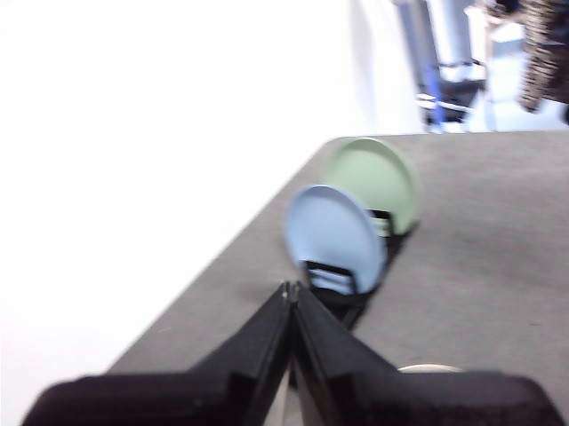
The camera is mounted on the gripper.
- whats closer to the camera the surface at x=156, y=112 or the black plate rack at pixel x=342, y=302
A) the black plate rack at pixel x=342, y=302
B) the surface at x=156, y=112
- A)
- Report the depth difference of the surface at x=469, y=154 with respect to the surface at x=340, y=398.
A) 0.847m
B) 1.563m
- A)
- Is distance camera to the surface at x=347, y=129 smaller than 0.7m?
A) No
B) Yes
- A)
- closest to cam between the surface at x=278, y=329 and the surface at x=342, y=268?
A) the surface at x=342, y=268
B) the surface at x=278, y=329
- B)
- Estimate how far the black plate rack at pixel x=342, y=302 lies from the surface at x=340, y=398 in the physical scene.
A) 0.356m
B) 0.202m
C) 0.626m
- C)
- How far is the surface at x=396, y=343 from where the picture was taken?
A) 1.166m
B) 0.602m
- B)
